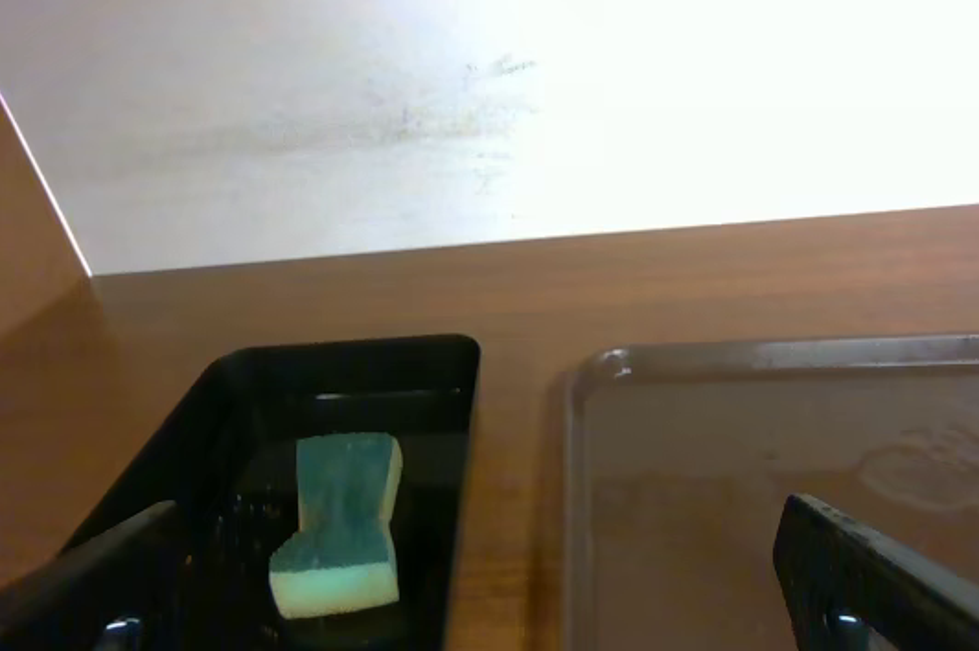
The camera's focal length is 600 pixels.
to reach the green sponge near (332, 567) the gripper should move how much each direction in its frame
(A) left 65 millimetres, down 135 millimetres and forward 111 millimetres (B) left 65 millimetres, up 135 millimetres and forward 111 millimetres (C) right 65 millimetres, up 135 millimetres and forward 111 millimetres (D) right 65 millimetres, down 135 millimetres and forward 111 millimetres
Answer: A
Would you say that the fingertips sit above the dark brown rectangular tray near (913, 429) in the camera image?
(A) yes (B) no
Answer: B
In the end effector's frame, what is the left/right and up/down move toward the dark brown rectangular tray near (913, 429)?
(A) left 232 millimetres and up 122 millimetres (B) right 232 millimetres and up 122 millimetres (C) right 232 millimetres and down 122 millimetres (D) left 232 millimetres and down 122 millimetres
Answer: C
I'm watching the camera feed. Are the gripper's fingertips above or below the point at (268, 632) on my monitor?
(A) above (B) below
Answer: A
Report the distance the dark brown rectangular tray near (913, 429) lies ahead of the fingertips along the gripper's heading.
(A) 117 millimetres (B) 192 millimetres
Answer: B
